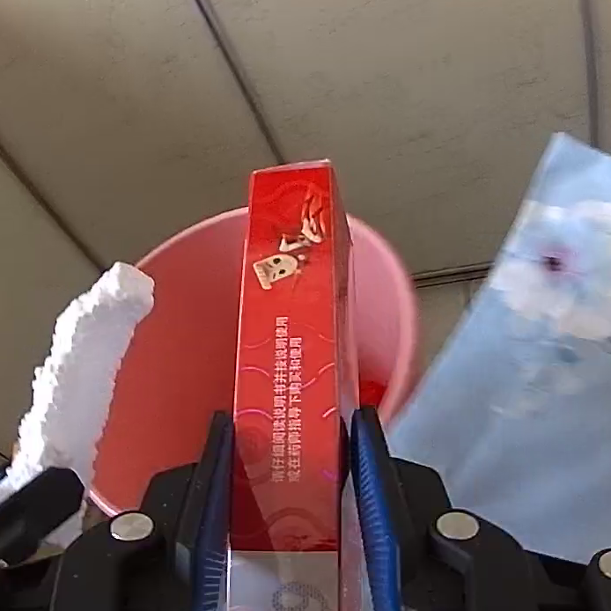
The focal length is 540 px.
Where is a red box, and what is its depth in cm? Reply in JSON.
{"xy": [292, 536], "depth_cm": 10.1}
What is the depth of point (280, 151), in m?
0.663
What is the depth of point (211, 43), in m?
0.551
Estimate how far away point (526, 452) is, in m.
0.208
